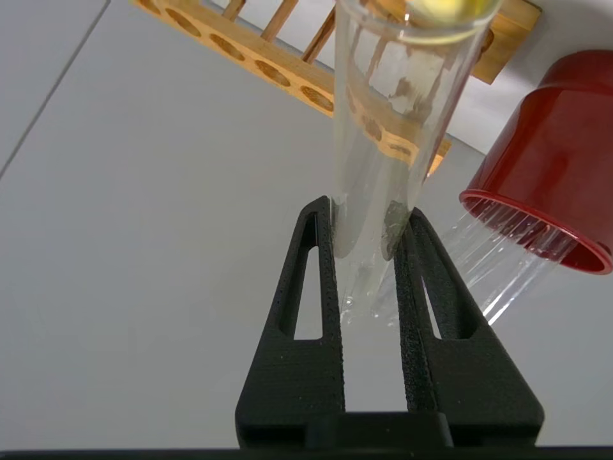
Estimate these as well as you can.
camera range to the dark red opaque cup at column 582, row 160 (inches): 6.9
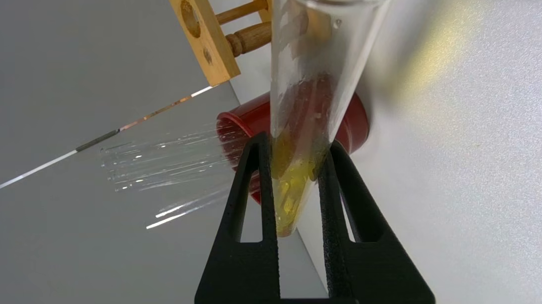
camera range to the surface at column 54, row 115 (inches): 13.3
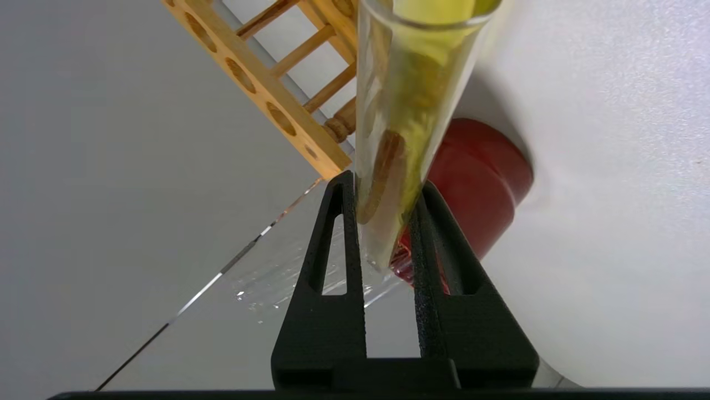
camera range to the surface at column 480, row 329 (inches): 2.9
